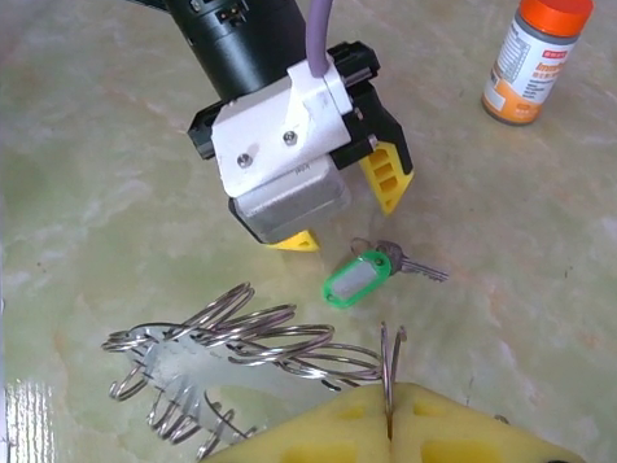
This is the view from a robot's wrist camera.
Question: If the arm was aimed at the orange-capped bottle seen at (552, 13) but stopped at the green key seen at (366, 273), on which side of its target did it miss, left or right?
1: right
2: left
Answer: 2

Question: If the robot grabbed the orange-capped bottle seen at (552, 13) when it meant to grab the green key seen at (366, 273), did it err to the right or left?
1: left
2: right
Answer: 2

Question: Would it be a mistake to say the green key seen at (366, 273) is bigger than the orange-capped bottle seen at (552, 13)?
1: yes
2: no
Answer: 1

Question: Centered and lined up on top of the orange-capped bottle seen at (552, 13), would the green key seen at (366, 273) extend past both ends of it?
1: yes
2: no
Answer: 2

